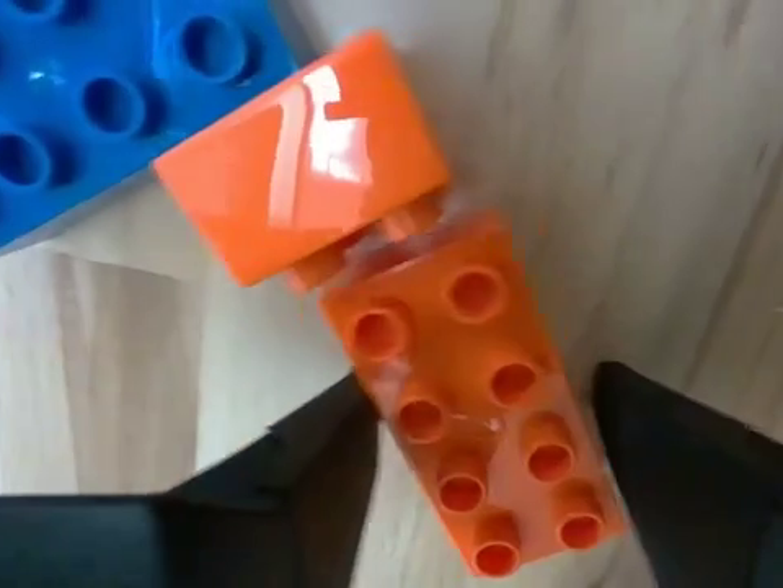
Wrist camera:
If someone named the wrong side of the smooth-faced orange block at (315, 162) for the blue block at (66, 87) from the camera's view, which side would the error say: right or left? right
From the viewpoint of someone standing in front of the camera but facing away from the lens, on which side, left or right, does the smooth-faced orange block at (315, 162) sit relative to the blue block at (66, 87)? right
